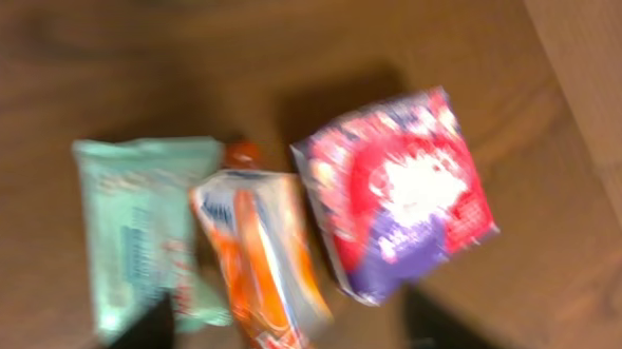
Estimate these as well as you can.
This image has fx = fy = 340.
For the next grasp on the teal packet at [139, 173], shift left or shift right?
left

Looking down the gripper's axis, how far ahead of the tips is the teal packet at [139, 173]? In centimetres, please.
11.4

